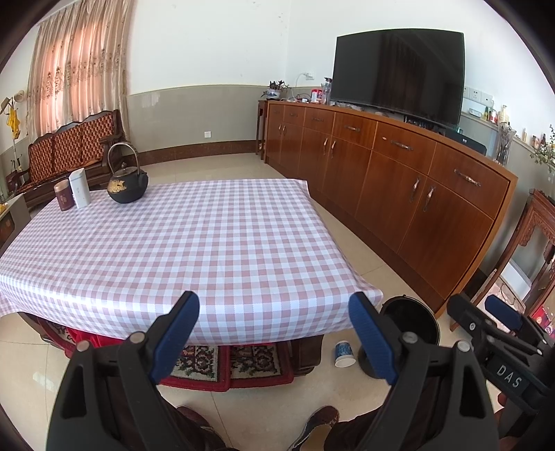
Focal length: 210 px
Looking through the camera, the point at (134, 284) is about 312 mm away.
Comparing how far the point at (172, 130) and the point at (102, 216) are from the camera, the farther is the point at (172, 130).
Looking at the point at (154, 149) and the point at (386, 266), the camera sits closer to the point at (386, 266).
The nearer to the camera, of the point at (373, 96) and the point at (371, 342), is the point at (371, 342).
